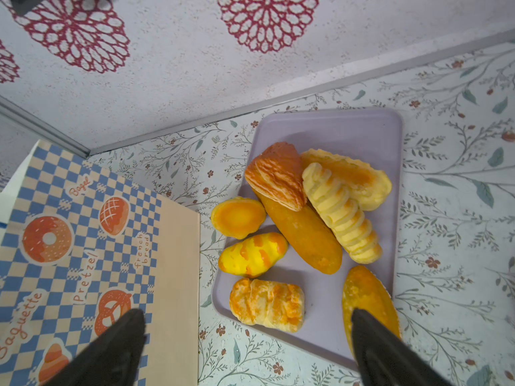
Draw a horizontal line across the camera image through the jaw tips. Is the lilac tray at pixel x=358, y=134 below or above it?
Above.
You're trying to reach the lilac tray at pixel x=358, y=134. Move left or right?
Right.
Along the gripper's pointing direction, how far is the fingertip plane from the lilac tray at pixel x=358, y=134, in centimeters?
34.0 cm.
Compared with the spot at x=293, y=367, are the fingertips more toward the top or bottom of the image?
Top.
